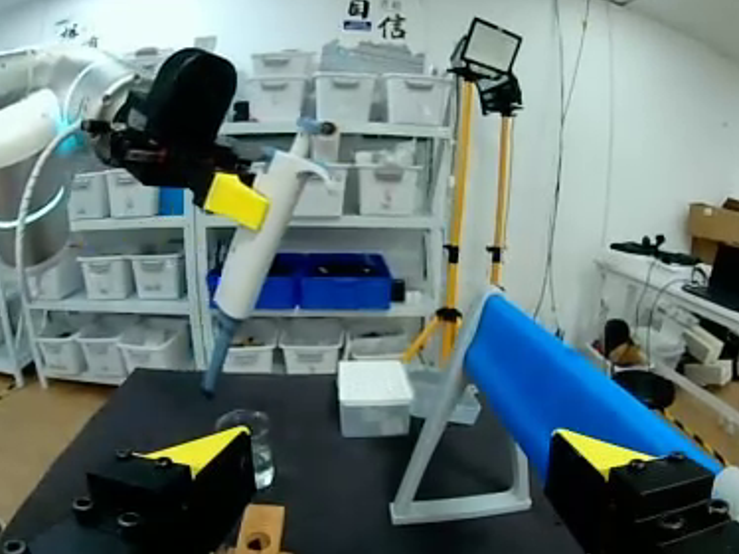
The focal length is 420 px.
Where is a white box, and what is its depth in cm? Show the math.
Location: (376, 390)
Edge pixels: (340, 399), (411, 399)
Size in the image = 411 - 340 = 71 px
Real size ≈ 10.0 cm
Depth = focal length * real size / size in the image = 420 * 10.0 / 71 = 59.2 cm
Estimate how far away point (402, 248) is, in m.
2.444
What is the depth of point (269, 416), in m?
0.614
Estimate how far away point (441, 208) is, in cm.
221.4
